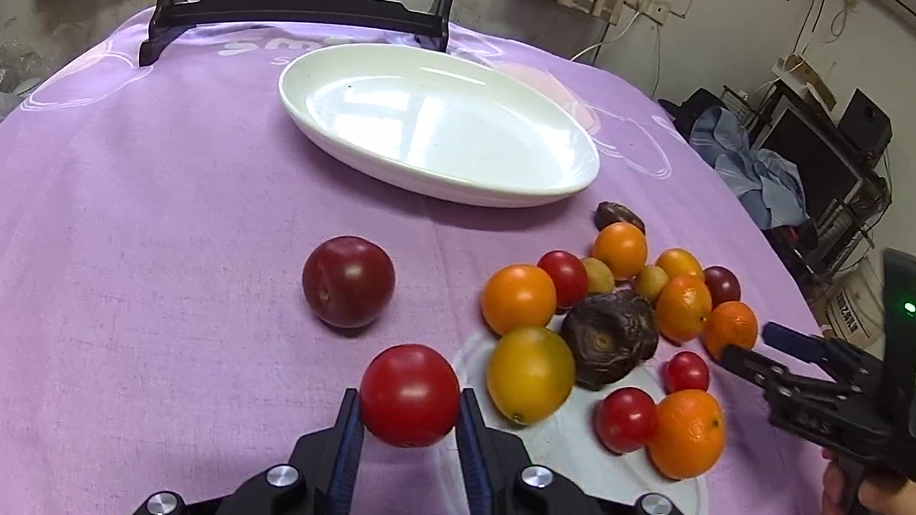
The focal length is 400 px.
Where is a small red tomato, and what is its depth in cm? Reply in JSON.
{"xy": [408, 387], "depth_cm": 11.3}
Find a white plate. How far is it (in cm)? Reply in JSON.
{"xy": [440, 126], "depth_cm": 30.4}
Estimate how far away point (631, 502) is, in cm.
14.9
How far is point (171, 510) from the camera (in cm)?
6.3
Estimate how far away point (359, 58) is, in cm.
32.8
